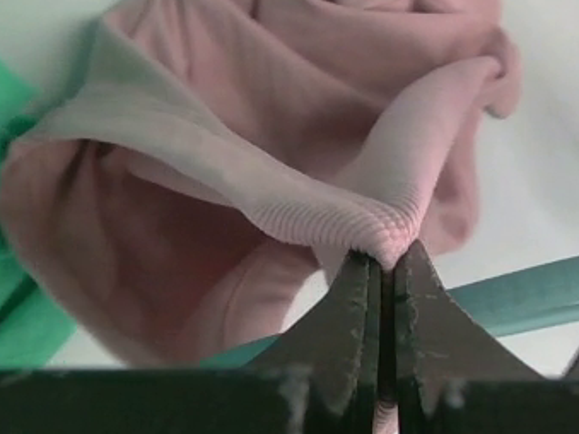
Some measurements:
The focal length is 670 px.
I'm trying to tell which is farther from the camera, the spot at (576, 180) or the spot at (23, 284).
spot at (576, 180)
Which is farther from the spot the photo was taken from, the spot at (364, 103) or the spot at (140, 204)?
spot at (364, 103)
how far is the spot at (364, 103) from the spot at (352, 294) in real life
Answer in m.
0.243
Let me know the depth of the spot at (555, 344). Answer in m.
0.455
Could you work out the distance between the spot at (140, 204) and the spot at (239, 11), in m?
0.108
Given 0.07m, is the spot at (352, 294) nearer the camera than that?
No.
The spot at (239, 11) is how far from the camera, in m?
0.325
